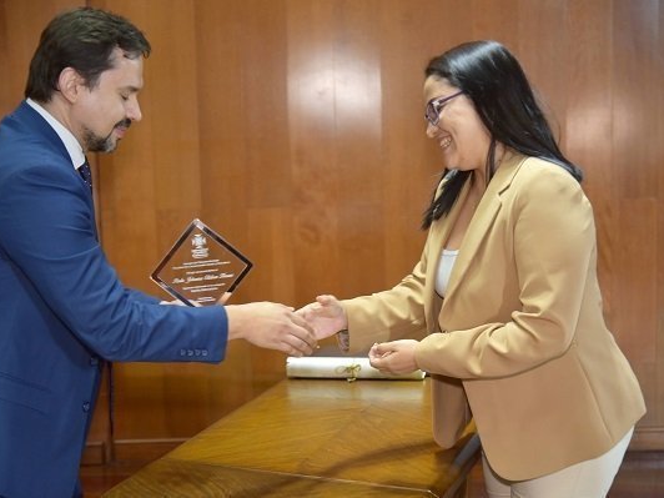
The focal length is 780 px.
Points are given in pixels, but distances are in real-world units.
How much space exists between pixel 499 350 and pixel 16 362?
3.49 ft

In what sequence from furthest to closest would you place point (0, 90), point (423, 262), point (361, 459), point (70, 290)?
point (0, 90), point (423, 262), point (361, 459), point (70, 290)

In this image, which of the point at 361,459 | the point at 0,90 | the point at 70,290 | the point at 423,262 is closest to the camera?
the point at 70,290

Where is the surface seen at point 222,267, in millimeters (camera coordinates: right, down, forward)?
(-359, 62, 2546)

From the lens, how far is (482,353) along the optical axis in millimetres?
1794

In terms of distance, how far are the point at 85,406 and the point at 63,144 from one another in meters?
0.62

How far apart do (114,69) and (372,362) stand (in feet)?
3.29

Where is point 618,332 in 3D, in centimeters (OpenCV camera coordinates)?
(151, 44, 411)

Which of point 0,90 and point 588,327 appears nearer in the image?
point 588,327

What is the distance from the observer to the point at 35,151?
170cm

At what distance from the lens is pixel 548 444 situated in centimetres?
180

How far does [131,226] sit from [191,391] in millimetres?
957

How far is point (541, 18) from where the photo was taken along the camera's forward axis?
3.94 metres

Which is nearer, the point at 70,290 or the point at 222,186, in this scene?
the point at 70,290

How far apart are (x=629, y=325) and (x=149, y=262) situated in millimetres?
2567

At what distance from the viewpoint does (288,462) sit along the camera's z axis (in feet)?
6.57

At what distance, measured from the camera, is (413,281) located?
245 cm

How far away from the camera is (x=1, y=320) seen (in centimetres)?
167

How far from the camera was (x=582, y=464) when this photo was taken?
1814 mm

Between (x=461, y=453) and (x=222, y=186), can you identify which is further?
(x=222, y=186)

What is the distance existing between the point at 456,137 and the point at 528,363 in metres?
0.62

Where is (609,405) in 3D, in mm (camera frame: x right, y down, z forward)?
(650, 365, 1820)

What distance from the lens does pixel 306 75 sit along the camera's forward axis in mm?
4046
